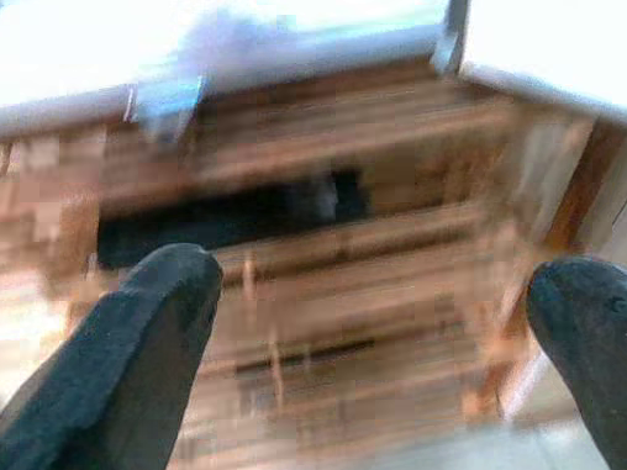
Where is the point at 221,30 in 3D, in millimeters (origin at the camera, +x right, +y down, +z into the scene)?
(-54, -120, 296)

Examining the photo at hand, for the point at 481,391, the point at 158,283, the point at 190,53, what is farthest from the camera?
the point at 481,391

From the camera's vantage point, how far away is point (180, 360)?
0.265 feet

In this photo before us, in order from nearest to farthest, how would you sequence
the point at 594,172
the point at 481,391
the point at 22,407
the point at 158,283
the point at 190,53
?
the point at 22,407 → the point at 158,283 → the point at 190,53 → the point at 594,172 → the point at 481,391

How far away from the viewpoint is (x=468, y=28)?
27.7cm

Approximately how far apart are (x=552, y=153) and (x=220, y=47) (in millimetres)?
258

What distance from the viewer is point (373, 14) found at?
306 mm

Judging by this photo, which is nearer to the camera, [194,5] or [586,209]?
[194,5]

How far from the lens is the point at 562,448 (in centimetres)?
76.5

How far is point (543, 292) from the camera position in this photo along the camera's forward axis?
0.096 meters

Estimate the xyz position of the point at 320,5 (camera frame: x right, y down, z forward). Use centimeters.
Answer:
(0.4, -13.7, 29.9)

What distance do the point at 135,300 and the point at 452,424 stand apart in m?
0.846

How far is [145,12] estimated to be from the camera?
12.44 inches

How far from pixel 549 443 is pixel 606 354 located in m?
0.829

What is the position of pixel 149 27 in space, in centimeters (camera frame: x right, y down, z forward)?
(-9.7, -12.3, 30.1)

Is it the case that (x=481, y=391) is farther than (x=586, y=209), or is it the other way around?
(x=481, y=391)

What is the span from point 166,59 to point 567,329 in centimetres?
27.6

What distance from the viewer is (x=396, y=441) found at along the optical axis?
0.825 meters

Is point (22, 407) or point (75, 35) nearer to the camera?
point (22, 407)

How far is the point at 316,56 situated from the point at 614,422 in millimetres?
286

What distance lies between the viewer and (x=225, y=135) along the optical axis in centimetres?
31.7

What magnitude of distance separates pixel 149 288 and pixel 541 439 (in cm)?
86.0

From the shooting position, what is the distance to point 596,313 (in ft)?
0.257
